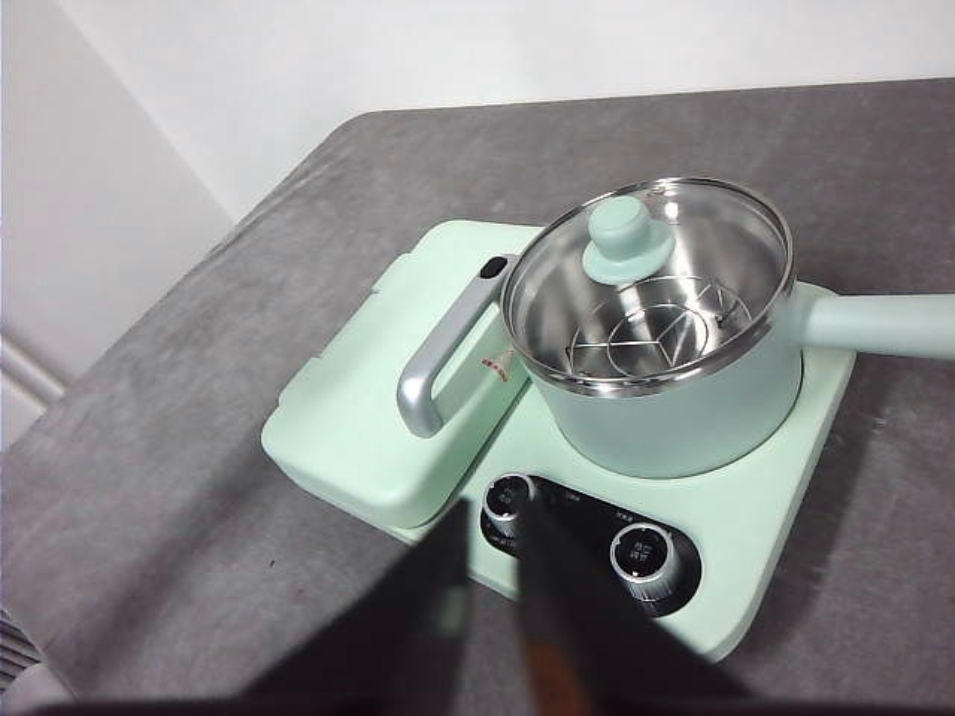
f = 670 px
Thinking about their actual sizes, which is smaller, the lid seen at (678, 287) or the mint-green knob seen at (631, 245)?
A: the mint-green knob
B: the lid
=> A: the mint-green knob
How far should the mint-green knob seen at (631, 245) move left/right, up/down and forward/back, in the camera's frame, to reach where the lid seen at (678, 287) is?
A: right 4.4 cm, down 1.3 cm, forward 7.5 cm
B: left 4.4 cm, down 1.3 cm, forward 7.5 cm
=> A: right 4.4 cm, down 1.3 cm, forward 7.5 cm
